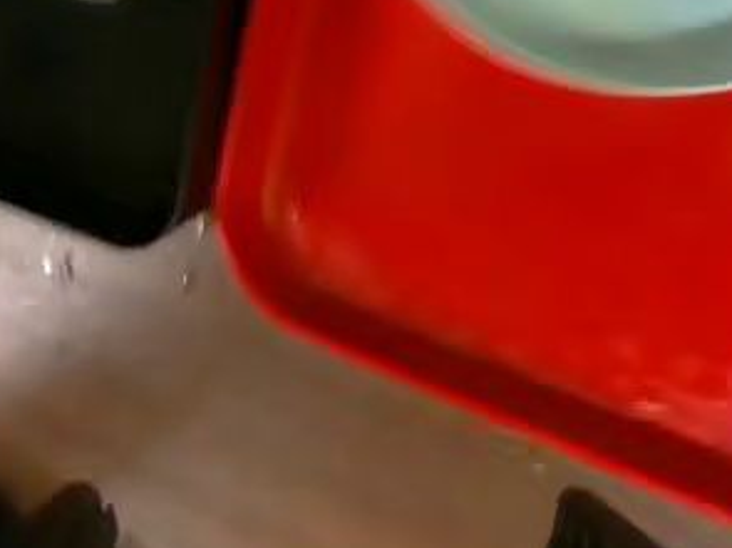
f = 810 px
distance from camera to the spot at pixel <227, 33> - 27.2 centimetres.
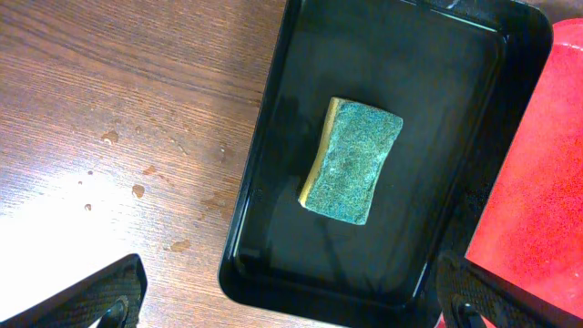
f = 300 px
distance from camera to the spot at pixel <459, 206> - 26.3 centimetres.
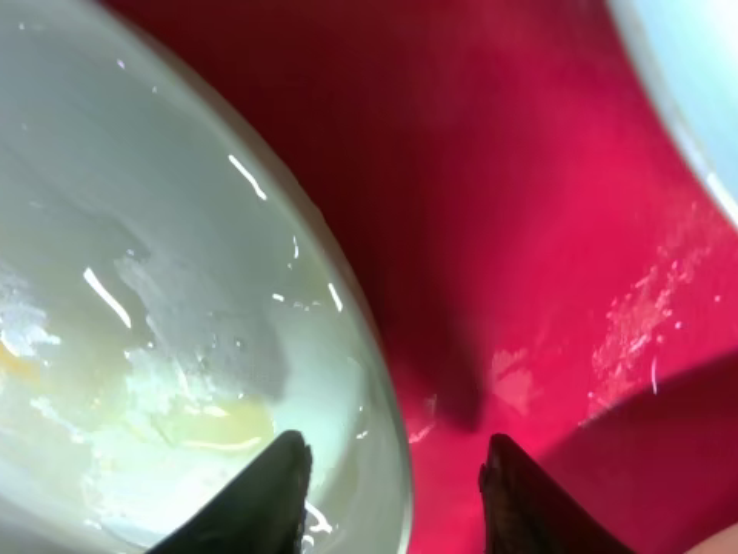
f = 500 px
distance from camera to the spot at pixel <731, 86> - 6.3 centimetres.
